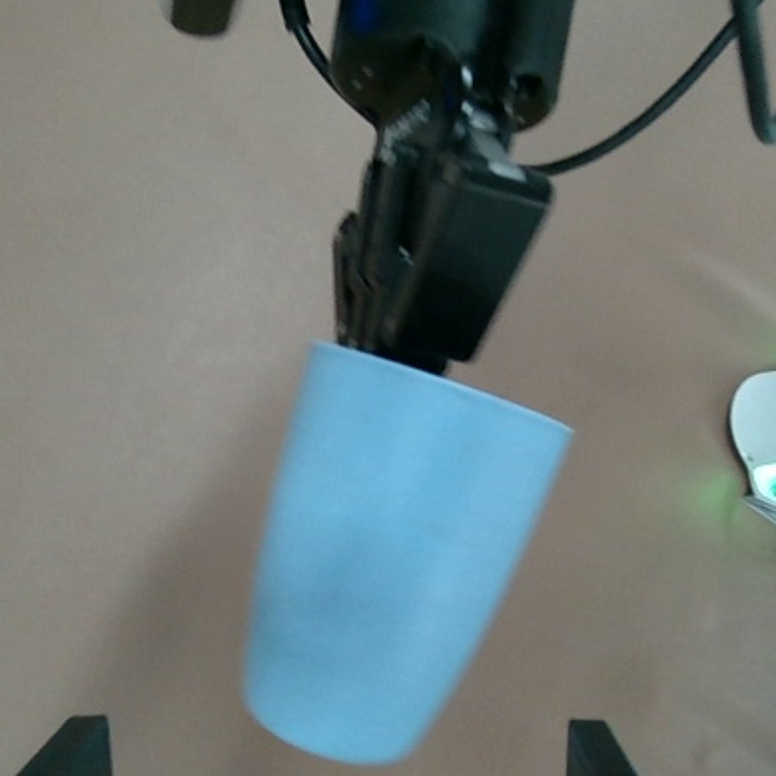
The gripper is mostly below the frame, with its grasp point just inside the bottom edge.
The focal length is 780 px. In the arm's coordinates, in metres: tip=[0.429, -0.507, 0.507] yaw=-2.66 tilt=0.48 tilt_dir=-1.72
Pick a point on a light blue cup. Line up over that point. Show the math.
Light blue cup: at (413, 479)
Where the gripper would land: (284, 749)
Error right in the image ≈ 0.022 m
Error up in the image ≈ 0.068 m
Image right, in the arm's axes = (cos(yaw), sin(yaw)) = (cos(-2.66), sin(-2.66)) = (-0.886, -0.463)
Image up, in the arm's axes = (-sin(yaw), cos(yaw)) = (0.463, -0.886)
Move = error right * image right + error up * image up = 0.022 * (-0.886, -0.463) + 0.068 * (0.463, -0.886) = (0.012, -0.070) m
Target = tip + move = (0.429, -0.507) + (0.012, -0.070) = (0.441, -0.577) m
Length of the move = sqrt(0.012^2 + (-0.070)^2) = 0.071 m
Lined up before the move (within 0.02 m)? 0.071 >= 0.02, so no
